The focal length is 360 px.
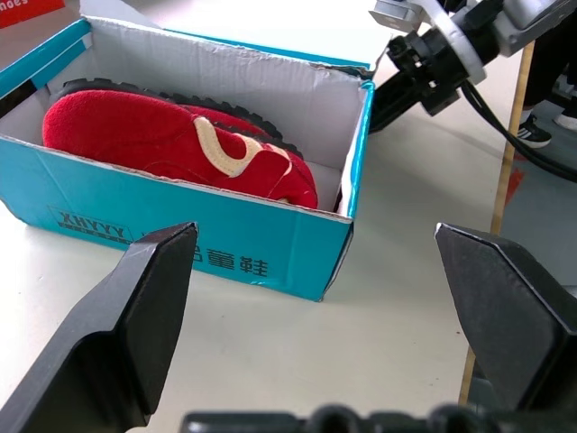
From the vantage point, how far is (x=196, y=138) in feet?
0.67

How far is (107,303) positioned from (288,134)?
0.23 metres

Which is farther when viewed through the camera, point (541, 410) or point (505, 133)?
point (505, 133)

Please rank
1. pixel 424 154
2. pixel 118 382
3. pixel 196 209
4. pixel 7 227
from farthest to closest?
pixel 424 154
pixel 7 227
pixel 196 209
pixel 118 382

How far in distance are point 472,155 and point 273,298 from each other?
0.760 ft

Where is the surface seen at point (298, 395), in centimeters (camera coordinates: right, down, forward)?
(0.5, 9.3, 18.5)

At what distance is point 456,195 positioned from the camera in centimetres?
28.8

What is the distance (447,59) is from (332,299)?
0.598 ft

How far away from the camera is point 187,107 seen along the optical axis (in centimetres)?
23.2

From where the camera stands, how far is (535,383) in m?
0.06

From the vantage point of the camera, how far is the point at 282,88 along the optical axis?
251 mm

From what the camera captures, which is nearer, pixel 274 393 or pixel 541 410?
pixel 541 410

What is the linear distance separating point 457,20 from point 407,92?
5.7 centimetres

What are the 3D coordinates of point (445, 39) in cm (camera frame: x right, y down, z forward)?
(10.6, -12.1, 23.6)

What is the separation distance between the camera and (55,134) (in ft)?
0.62

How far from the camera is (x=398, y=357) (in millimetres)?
201

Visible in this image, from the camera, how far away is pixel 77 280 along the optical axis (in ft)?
0.69

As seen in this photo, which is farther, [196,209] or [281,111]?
[281,111]

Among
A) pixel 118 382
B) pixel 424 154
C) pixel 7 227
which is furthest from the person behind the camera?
pixel 424 154

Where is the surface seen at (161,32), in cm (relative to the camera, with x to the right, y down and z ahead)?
(-8.9, -13.0, 24.6)

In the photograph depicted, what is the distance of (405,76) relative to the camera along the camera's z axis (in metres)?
0.27

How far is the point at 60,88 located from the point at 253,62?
12.6 centimetres

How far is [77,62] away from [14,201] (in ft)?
0.34
